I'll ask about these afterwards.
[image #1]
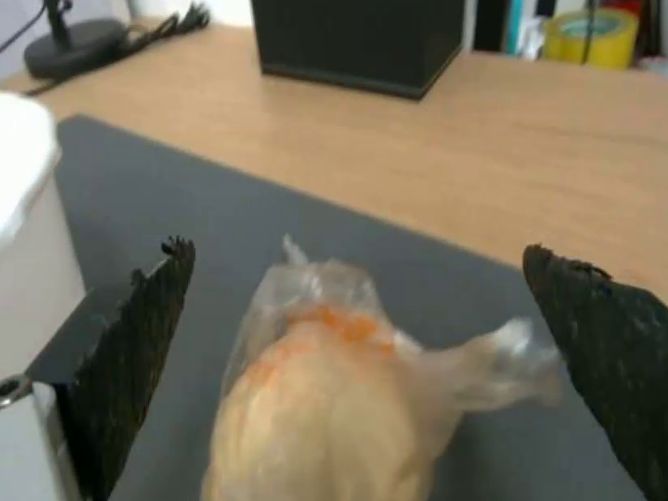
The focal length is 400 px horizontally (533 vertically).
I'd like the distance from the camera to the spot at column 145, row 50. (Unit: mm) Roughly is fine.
approximately 592 mm

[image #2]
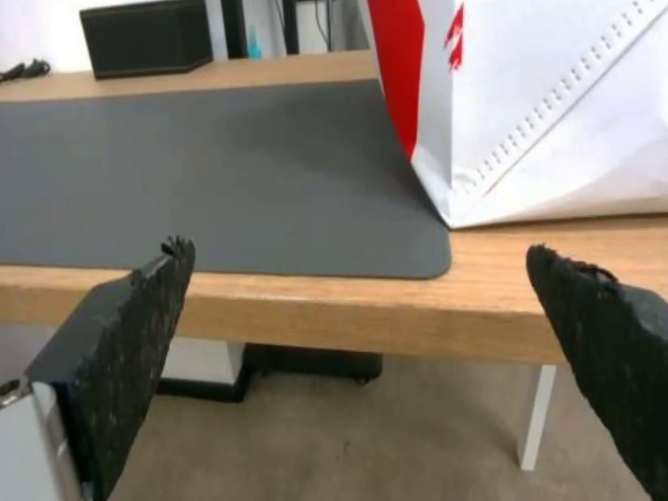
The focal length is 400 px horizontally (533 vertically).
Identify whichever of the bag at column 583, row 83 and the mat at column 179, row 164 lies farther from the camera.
the mat

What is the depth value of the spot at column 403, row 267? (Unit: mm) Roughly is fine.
approximately 212 mm

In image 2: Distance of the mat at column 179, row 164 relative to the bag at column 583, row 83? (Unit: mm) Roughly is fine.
approximately 309 mm

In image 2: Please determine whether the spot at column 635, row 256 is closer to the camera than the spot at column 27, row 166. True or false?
true

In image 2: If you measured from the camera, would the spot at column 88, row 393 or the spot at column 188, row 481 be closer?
the spot at column 88, row 393

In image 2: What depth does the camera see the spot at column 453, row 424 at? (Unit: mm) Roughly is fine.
approximately 1111 mm

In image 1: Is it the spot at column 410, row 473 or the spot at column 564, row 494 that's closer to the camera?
the spot at column 410, row 473

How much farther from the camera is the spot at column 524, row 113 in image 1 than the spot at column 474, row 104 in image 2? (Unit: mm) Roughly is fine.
121 mm

